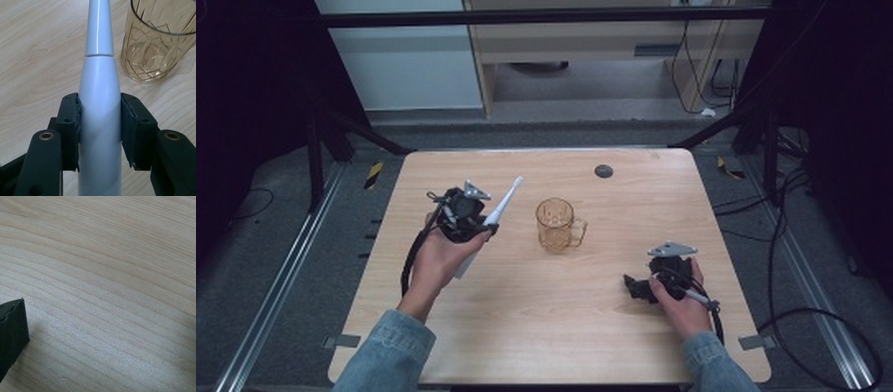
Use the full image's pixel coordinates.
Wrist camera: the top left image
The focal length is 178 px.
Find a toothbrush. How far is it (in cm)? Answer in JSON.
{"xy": [100, 114], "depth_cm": 9.1}
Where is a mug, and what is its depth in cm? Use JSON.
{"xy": [162, 38], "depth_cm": 15.2}
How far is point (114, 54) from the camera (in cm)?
26.4
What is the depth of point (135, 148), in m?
0.078
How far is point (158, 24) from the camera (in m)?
0.228
